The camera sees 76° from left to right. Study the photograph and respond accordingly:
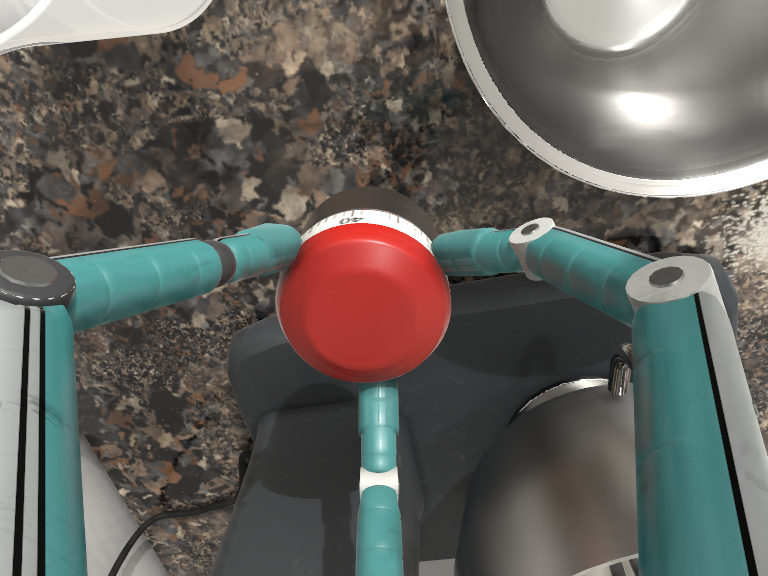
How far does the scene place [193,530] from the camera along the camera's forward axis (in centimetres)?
46.5

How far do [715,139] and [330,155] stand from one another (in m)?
0.20

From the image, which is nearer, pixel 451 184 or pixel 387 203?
pixel 387 203

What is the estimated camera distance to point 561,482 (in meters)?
0.21

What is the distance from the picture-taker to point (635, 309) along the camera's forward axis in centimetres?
9.0

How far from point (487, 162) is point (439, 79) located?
5.7cm

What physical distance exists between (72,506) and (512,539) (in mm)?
197

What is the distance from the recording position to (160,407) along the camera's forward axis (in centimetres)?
40.1

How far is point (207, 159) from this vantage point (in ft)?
1.02

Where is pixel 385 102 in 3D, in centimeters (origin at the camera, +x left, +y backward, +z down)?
(-0.1, -29.0, -11.0)

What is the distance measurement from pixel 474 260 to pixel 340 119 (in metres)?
0.18

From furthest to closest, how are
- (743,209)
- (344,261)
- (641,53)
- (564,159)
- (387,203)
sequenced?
(743,209), (641,53), (564,159), (387,203), (344,261)

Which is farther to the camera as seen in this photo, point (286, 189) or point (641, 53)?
point (286, 189)

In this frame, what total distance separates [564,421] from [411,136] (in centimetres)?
18.3

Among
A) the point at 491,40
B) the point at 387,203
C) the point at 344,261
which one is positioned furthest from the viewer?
the point at 491,40

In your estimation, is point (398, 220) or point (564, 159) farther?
point (564, 159)

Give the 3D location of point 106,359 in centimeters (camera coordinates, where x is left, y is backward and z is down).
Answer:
(21.6, -38.2, 5.6)

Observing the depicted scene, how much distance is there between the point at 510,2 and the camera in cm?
24.7

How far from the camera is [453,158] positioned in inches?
11.92

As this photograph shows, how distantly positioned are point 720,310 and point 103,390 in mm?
431

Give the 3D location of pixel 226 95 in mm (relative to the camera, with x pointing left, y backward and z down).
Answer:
(94, -293, -115)

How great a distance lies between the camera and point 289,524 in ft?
0.88

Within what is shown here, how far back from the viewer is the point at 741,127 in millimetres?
226
